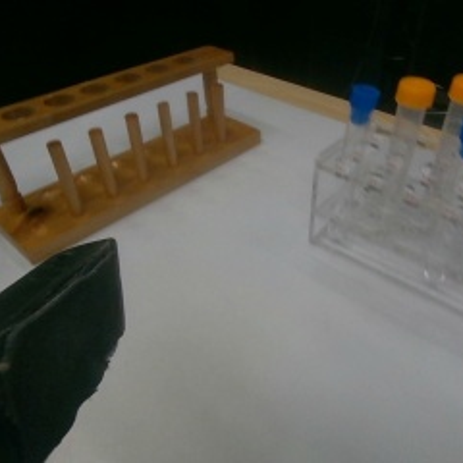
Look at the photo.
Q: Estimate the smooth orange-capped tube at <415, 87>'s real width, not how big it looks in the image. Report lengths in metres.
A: about 0.020 meters
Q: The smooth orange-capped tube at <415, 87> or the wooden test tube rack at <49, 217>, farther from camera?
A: the wooden test tube rack
